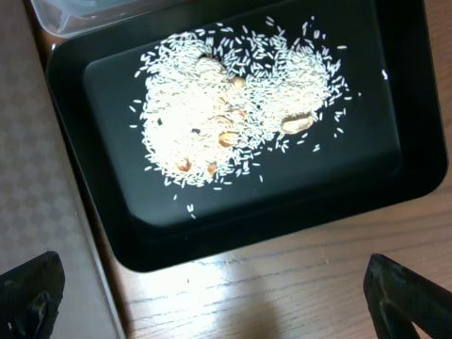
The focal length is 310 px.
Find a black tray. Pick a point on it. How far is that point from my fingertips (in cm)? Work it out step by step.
Where the fingertips would meet: at (209, 280), depth ≈ 9.5 cm
Black tray: at (379, 166), depth ≈ 27.2 cm
Ahead = object depth - fingertip depth = 27.2 - 9.5 = 17.7 cm
Right of the fingertips ≈ 15.1 cm
Down from the fingertips ≈ -3.6 cm
Straight-line distance = sqrt(ahead^2 + right^2 + down^2) = sqrt(17.7^2 + 15.1^2 + (-3.6)^2) = 23.5 cm
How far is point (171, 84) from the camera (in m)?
0.256
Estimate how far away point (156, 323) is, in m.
0.304
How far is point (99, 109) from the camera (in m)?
0.262
